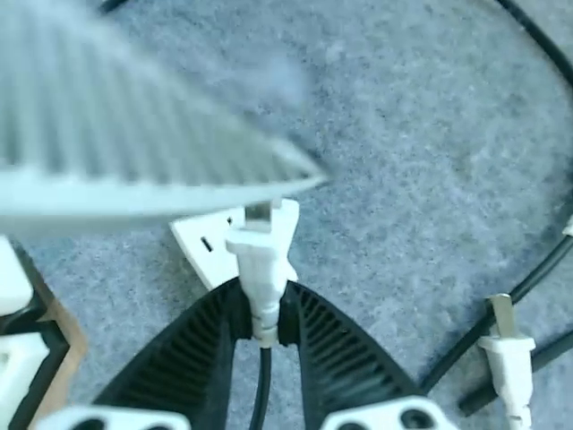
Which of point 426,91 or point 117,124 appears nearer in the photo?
point 117,124

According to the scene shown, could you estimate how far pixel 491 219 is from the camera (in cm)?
16.9

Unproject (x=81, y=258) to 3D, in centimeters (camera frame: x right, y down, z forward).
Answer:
(-8.8, 1.8, 16.7)

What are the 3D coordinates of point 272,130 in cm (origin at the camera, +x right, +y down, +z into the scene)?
(-1.1, -3.7, 17.8)

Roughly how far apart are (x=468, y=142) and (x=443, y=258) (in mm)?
52

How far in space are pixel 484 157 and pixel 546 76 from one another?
1.95 inches

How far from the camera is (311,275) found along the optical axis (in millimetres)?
165

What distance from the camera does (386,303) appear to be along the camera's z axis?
0.163 meters

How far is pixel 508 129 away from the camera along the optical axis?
6.95 inches

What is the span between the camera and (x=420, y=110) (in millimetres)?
179

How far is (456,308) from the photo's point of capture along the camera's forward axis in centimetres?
16.2

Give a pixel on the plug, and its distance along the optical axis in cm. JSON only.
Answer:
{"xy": [258, 254], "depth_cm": 10.1}

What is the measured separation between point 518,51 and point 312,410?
0.182 metres

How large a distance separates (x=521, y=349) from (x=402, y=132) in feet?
0.318

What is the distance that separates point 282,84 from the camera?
0.598 ft

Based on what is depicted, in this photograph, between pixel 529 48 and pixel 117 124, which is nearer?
pixel 117 124

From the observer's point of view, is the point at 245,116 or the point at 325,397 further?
the point at 245,116

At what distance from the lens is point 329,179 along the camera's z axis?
17.3 centimetres
